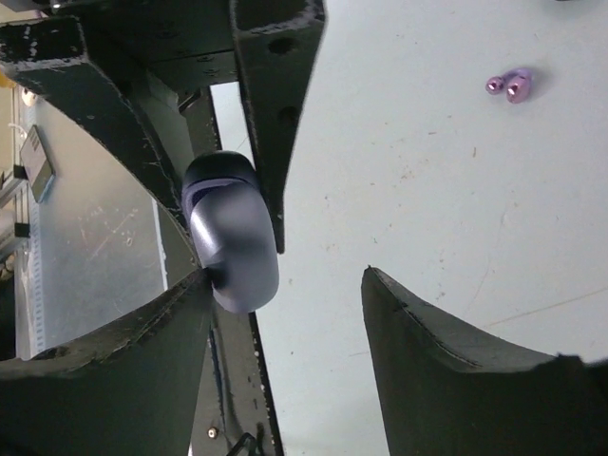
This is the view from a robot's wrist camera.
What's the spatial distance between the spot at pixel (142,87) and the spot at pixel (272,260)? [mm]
~71 millimetres.
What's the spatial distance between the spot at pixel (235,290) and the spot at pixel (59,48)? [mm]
~90 millimetres.
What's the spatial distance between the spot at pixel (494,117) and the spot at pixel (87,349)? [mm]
~310 millimetres.
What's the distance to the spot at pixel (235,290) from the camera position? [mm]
~146 millimetres.
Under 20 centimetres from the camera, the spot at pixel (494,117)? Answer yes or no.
No.
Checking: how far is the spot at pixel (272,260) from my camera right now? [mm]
~147 millimetres.
